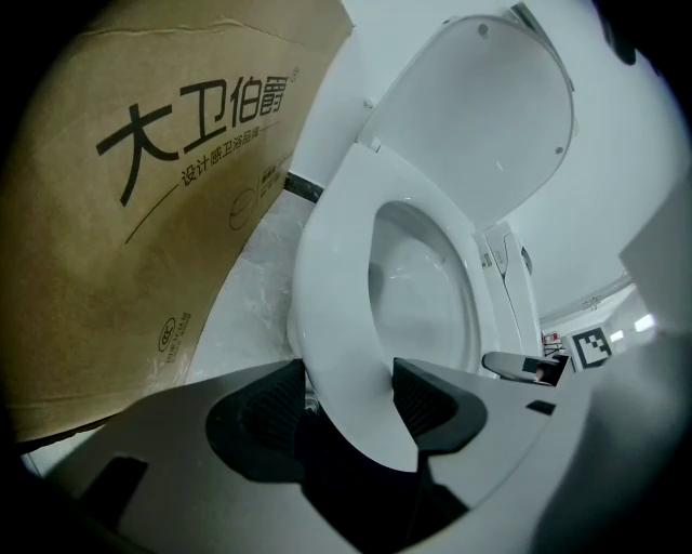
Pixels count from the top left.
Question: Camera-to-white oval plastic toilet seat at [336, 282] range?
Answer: Approx. 123 mm.

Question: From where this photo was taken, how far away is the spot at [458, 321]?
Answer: Approx. 283 mm.

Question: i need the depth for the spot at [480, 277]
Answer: Approx. 288 mm.

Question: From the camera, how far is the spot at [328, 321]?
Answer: Approx. 111 mm.

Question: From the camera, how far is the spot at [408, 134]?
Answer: Approx. 218 mm.

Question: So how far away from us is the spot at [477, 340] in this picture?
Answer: Approx. 233 mm.

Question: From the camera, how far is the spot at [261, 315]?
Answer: Approx. 437 mm.

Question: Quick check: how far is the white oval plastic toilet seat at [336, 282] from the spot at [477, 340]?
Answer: Approx. 280 mm.

